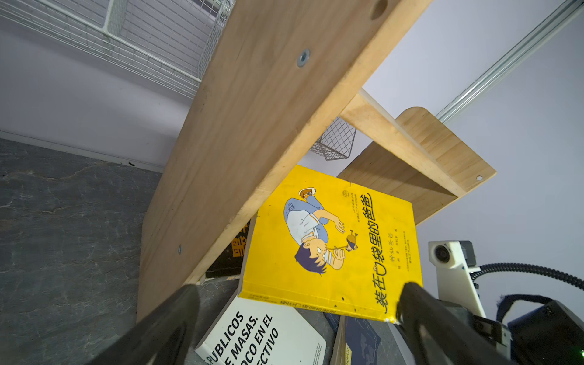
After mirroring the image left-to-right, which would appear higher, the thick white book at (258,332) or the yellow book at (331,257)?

The yellow book

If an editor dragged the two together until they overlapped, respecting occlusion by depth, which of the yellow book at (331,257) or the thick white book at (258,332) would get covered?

The thick white book

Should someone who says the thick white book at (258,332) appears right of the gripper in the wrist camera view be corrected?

Yes

